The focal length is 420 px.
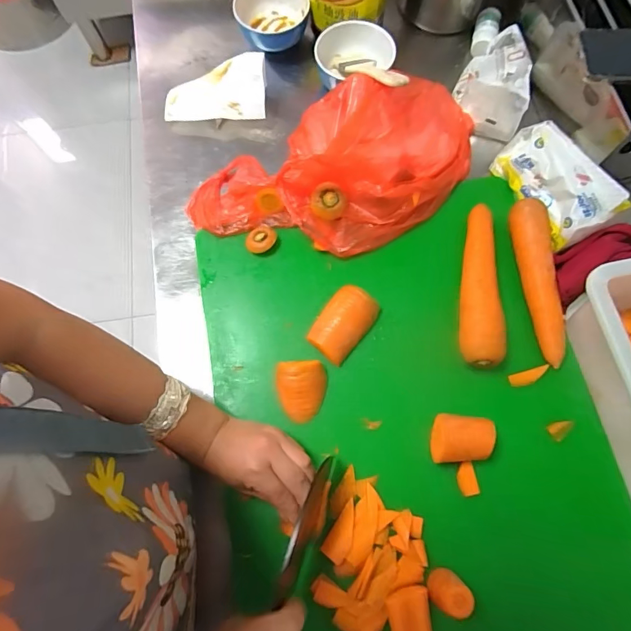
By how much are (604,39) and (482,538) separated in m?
0.561

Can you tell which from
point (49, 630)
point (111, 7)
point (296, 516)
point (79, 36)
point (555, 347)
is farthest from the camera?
point (79, 36)

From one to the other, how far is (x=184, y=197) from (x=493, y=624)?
0.595 meters

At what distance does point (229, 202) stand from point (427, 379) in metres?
0.337

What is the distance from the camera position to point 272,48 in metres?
0.608

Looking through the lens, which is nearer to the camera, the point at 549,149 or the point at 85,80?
the point at 549,149

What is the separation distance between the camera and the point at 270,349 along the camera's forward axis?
0.480m

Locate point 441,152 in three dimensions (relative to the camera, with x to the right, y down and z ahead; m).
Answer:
(0.154, -0.199, 0.506)

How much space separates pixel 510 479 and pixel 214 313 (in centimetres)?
37.7

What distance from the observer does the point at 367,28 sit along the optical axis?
573 mm

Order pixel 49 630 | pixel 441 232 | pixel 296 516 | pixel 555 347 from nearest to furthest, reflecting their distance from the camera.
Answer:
pixel 49 630
pixel 296 516
pixel 555 347
pixel 441 232

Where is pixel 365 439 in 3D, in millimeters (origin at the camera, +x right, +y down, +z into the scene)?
(54, 134, 447)

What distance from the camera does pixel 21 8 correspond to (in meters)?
1.496

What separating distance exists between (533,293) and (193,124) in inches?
19.65

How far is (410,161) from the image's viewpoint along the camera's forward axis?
50.5cm

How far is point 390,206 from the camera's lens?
1.693 ft

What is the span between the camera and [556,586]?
1.363ft

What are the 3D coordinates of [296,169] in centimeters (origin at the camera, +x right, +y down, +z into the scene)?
(-2.2, -17.3, 49.1)

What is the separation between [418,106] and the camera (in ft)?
1.690

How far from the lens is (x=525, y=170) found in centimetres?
50.0

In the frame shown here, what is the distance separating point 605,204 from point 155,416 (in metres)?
0.509

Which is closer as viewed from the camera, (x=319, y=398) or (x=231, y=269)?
(x=319, y=398)

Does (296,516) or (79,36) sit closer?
(296,516)
